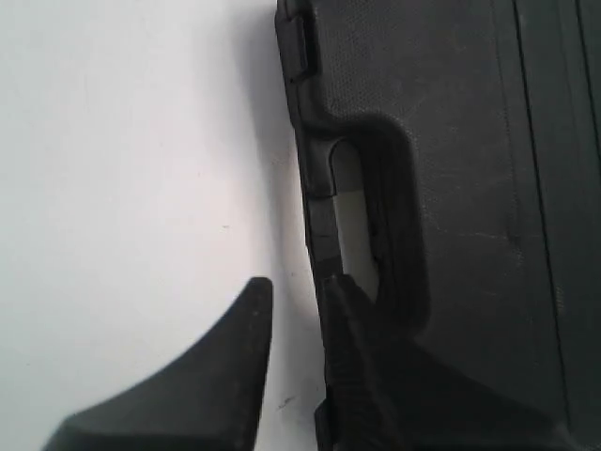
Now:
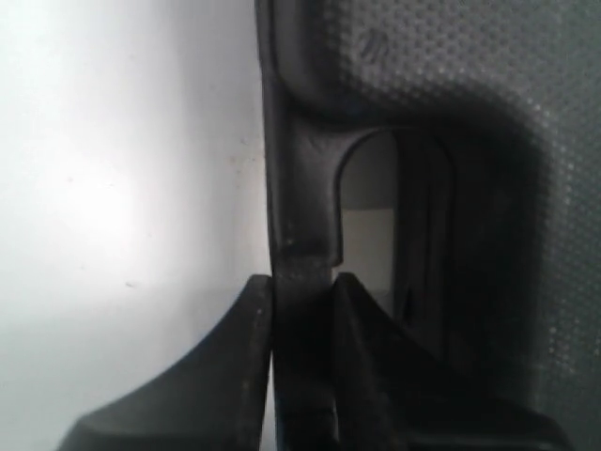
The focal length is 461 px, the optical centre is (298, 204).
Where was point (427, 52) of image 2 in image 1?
[353, 101]
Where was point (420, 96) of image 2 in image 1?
[353, 117]
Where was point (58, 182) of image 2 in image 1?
[196, 179]
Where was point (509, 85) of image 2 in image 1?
[386, 111]
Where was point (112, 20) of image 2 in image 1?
[222, 104]
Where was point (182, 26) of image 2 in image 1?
[252, 105]
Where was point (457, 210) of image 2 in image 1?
[381, 171]
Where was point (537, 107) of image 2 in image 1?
[401, 120]
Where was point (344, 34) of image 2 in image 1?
[322, 96]
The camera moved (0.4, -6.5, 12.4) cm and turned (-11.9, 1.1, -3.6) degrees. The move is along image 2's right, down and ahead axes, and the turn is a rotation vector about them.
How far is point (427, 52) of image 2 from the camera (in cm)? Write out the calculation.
Same point in image 1: (353, 101)
Lens distortion: small
Without the rotation = (353, 101) rotated by (11.9, -1.1, 3.6) degrees = (358, -2)
Disparity in x = 358 − 427 = -69 px
Pixels from centre = 358 − 298 = 60 px
Depth = (focal length × move right − pixels from centre × move ahead) ÷ disparity = (461 × 0.4 − 60 × 12.4) ÷ (-69) = (184.4 − 744) ÷ (-69) = -559.6 ÷ (-69) = 8.1 cm
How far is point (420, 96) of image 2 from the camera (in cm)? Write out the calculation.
Same point in image 1: (353, 117)
Lens distortion: small
Without the rotation = (353, 117) rotated by (11.9, -1.1, 3.6) degrees = (356, 16)
Disparity in y = 16 − 96 = -80 px
Pixels from centre = 16 − 204 = -188 px
Depth = (focal length × move down − pixels from centre × move ahead) ÷ disparity = (461 × (-6.5) − (-188) × 12.4) ÷ (-80) = (-2996.5 − (-2331.2)) ÷ (-80) = -665.3 ÷ (-80) = 8.3 cm
